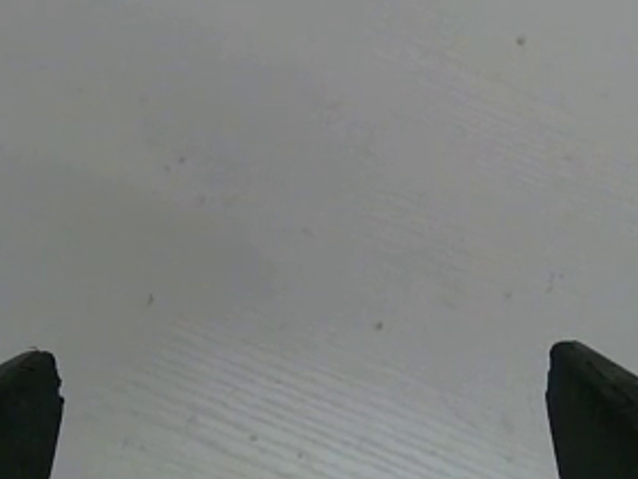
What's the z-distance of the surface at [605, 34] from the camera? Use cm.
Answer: About 40.8 cm.
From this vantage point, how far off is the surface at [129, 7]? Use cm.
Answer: Somewhere near 37.1 cm.
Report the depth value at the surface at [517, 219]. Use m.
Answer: Roughly 0.364 m from the viewpoint.
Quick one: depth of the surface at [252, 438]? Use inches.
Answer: Roughly 12.3 in from the viewpoint.
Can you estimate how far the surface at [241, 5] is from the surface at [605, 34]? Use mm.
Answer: 170 mm
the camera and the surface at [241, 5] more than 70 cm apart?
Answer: No.
